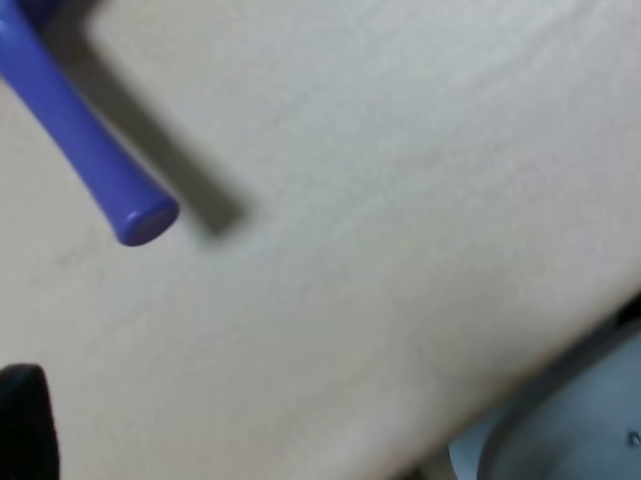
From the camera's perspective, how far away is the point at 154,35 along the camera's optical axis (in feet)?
1.053

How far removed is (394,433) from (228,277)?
3.52 inches

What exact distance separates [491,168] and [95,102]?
16.1cm

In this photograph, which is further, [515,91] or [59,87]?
[515,91]

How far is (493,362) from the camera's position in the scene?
1.028 ft

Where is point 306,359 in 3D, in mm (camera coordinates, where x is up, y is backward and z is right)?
(-47, -315, -5)

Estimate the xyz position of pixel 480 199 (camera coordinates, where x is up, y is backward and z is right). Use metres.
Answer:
(0.016, -0.315, 0.064)

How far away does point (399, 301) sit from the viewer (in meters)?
0.315

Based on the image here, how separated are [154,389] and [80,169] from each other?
0.096 metres

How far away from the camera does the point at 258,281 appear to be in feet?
1.038

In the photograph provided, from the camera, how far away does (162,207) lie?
0.262 m

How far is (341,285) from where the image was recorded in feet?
1.035

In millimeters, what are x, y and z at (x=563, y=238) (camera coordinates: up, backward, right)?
(1, -314, 96)

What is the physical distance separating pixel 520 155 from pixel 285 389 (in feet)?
0.432

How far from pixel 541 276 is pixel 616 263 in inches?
1.19

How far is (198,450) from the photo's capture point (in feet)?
1.032

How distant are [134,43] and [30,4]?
4.2 cm

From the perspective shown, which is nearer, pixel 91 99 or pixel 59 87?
pixel 59 87

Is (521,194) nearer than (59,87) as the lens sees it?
No

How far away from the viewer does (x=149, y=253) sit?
1.042 feet

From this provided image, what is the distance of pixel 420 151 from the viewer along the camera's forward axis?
0.317m
